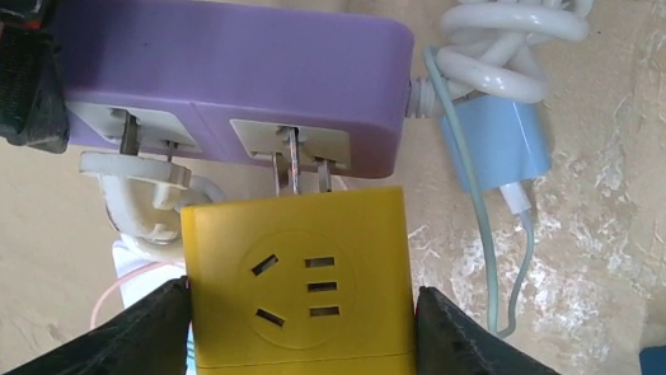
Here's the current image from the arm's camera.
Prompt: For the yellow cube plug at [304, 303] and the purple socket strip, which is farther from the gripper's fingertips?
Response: the purple socket strip

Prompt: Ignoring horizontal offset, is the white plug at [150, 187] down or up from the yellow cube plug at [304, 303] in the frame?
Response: up

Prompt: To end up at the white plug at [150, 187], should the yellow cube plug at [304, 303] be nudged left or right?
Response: left

